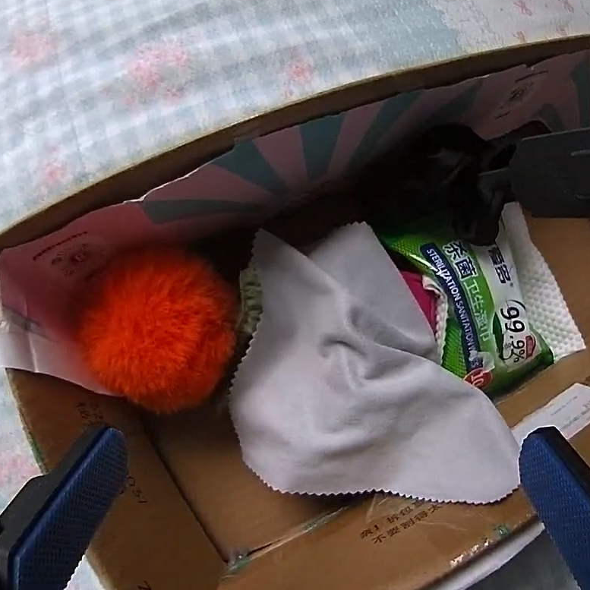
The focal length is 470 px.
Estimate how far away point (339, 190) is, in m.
0.237
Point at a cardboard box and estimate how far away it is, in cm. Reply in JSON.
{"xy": [225, 569], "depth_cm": 19.7}
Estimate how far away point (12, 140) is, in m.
0.240
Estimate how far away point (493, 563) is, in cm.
14.3
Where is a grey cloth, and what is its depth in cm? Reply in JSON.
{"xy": [339, 401], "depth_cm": 18.5}
